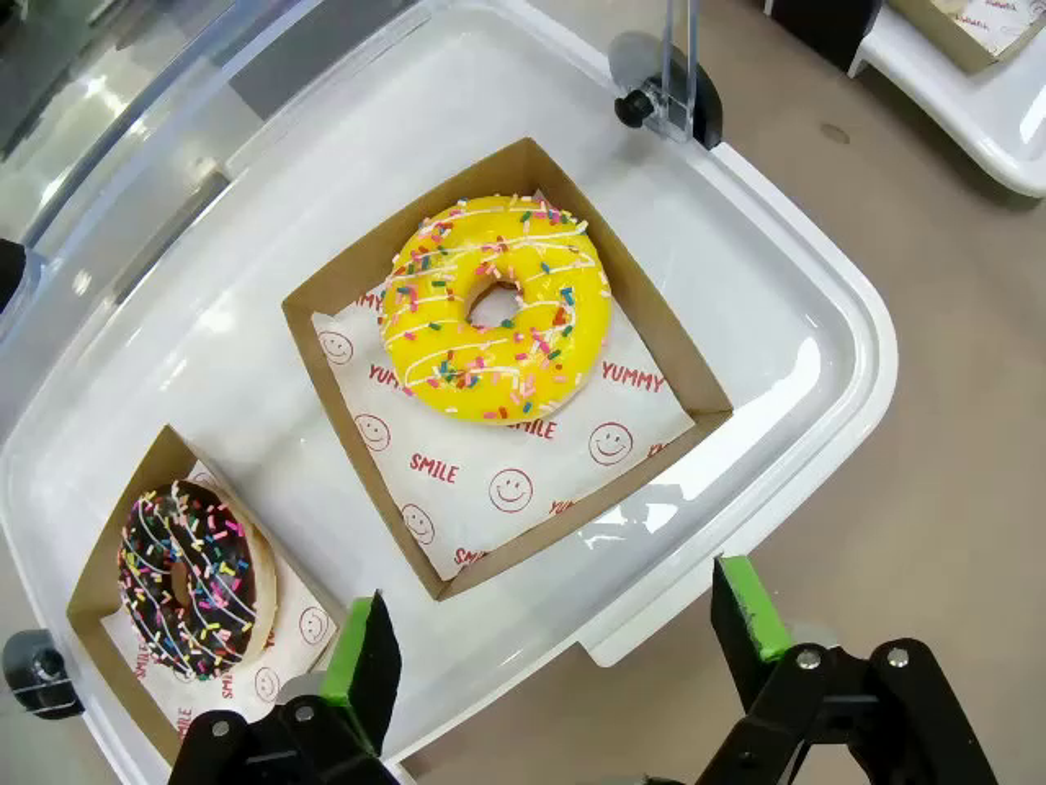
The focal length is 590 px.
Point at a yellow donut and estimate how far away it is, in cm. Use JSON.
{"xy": [502, 375], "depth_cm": 21.5}
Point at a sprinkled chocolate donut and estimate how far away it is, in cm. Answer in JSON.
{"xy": [198, 573], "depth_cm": 21.9}
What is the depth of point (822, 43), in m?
0.244
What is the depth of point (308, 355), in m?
0.236
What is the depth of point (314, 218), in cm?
27.9
